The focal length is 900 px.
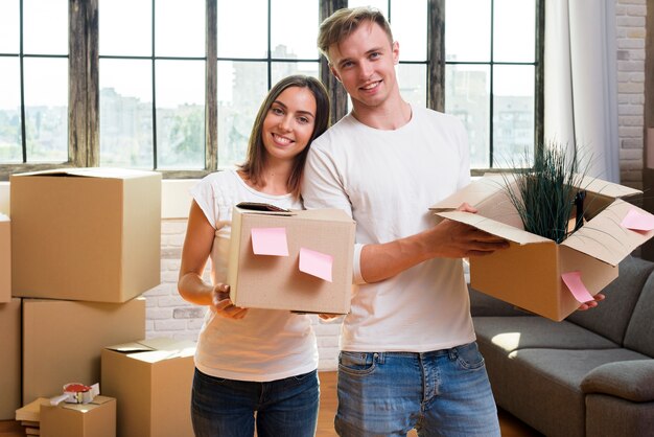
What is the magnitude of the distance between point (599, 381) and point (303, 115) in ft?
5.55

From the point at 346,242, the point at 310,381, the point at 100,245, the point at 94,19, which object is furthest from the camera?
the point at 94,19

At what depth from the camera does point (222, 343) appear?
2.16 meters

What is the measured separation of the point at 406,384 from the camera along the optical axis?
6.37 ft

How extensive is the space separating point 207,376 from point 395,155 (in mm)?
693

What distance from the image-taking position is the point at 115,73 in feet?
16.2

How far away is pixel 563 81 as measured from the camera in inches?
200

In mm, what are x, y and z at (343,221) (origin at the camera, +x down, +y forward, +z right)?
(5, 1841, 33)

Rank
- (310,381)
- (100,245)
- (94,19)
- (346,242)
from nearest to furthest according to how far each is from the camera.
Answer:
(346,242) < (310,381) < (100,245) < (94,19)

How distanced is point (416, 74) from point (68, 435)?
286cm

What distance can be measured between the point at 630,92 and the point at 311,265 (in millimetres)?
4033

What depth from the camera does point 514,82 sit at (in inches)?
213

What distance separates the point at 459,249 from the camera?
1.87 m

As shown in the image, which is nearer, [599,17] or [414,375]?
[414,375]

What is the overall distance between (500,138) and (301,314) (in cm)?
361

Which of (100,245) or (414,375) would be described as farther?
(100,245)

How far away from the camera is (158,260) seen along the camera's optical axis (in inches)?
165

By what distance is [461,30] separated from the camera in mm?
5309

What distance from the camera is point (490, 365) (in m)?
4.23

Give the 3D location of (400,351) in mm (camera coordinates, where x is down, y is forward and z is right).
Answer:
(289, 1956, 160)

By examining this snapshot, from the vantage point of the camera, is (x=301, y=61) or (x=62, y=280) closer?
(x=62, y=280)

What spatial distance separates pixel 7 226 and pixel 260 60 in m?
1.87

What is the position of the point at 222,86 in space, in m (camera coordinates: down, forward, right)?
(-0.75, 5.09, -0.59)
